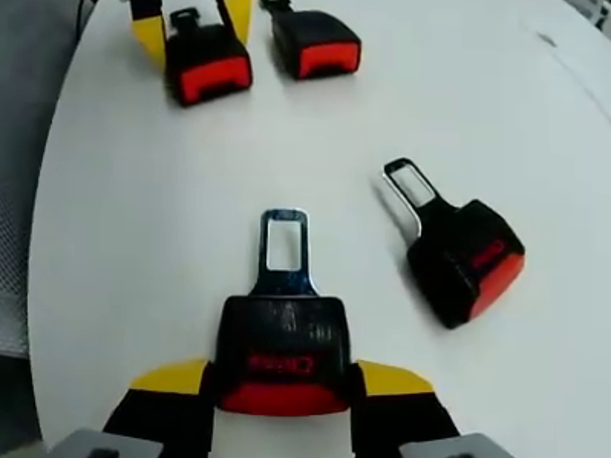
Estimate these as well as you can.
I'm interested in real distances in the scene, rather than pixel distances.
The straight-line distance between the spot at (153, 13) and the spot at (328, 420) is 26.1 cm.
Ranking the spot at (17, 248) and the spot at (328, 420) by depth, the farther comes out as the spot at (17, 248).
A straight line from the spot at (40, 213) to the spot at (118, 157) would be 6.4 cm long.
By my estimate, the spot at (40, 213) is 15.1 cm from the camera.
